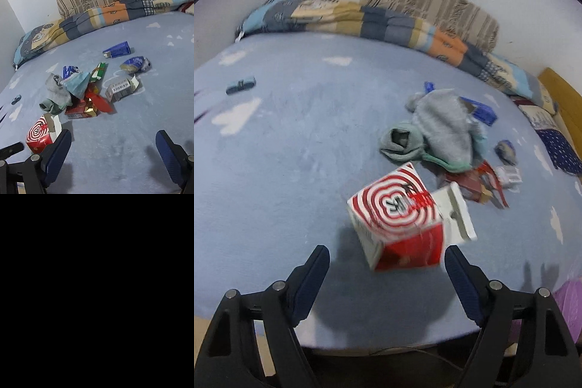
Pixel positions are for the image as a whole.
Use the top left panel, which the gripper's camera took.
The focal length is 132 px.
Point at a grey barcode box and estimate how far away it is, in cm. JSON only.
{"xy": [119, 90], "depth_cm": 30.9}
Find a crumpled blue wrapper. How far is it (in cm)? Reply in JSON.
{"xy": [136, 64], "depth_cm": 35.7}
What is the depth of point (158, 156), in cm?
20.8
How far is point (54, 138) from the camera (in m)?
0.271
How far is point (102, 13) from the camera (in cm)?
77.3
